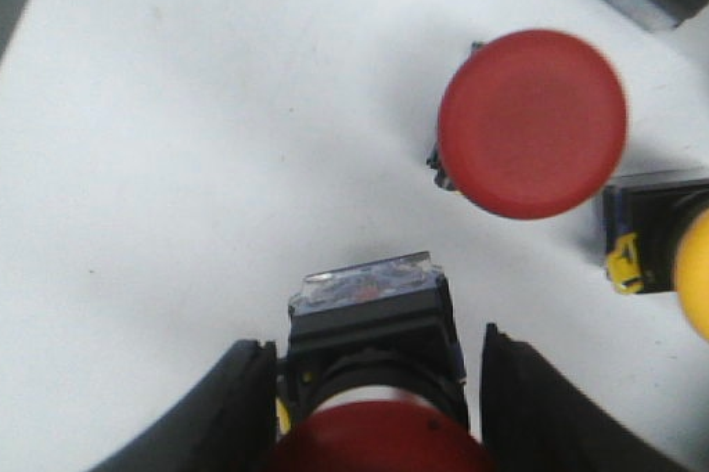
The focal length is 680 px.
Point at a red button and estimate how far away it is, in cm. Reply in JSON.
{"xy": [533, 110], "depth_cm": 13.7}
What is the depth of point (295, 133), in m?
0.214
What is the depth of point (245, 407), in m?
0.102
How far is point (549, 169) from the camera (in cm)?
14.0
